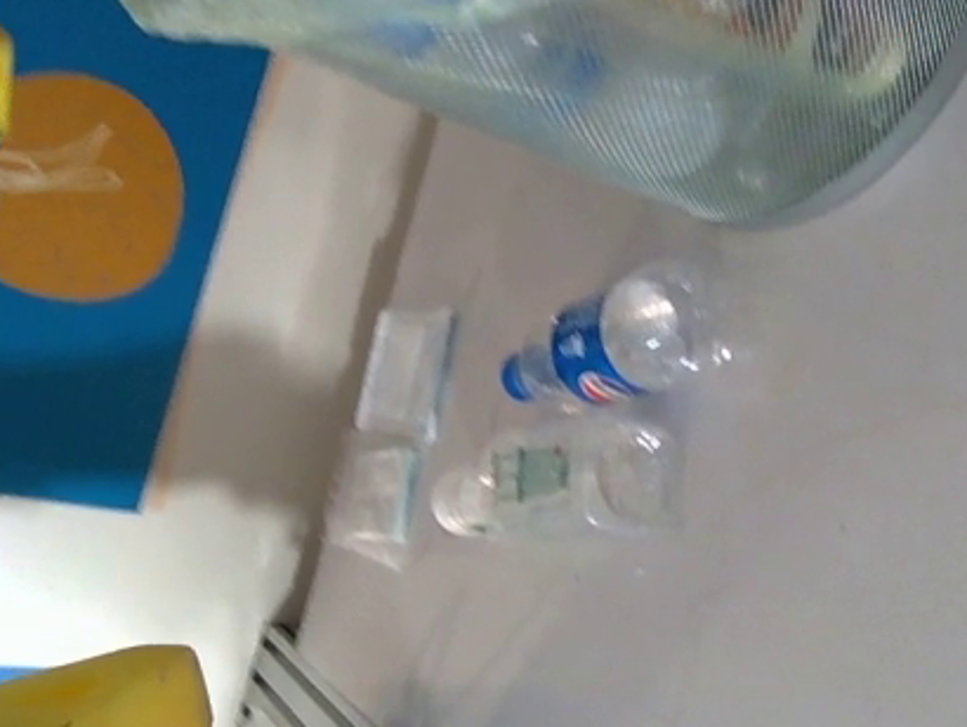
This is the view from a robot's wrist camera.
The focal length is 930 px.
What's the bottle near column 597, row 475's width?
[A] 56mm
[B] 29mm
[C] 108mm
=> A
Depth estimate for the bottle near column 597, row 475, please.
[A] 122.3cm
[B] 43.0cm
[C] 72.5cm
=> B
